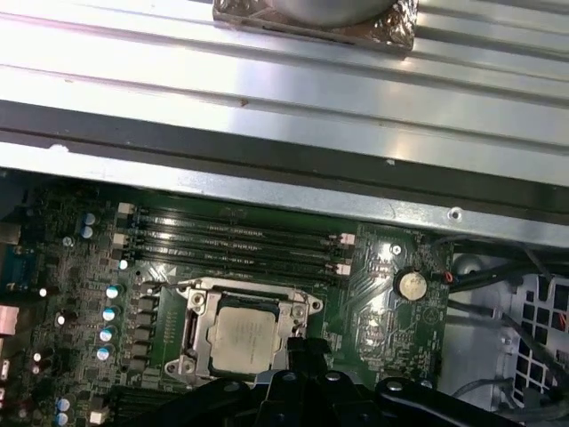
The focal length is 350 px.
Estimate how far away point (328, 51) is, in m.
0.287
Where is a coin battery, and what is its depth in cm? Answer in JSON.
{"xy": [409, 283], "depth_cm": 25.3}
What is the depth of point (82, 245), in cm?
24.7
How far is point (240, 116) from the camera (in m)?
0.284
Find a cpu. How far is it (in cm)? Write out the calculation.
Position in the image: (242, 338)
Edges: (207, 339), (274, 339)
Apparent size = 274 − 207 = 67 px
Actual size ≈ 4.6 cm
Depth = focal length × actual size ÷ apparent size = 350 × 4.6 ÷ 67 = 24.0 cm
